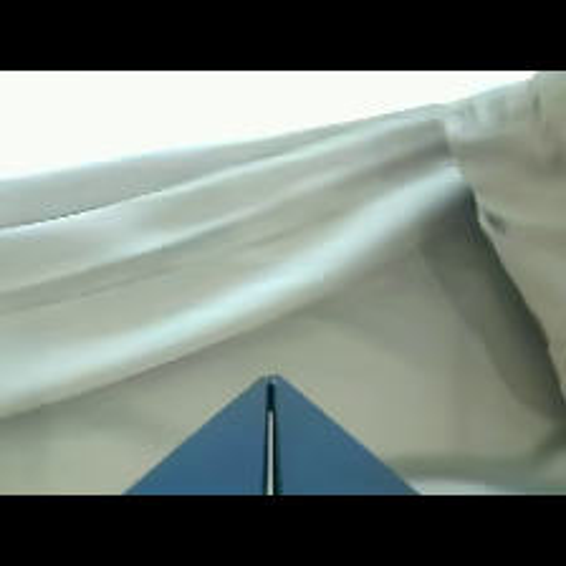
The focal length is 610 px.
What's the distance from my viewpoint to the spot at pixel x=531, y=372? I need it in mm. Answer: 333 mm
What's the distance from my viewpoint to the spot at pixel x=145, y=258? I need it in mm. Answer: 314 mm
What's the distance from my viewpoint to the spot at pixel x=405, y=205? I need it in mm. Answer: 339 mm
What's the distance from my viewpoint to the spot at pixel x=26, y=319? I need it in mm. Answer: 302 mm
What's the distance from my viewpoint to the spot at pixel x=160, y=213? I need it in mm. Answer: 319 mm
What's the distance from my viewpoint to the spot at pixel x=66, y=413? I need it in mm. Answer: 297 mm
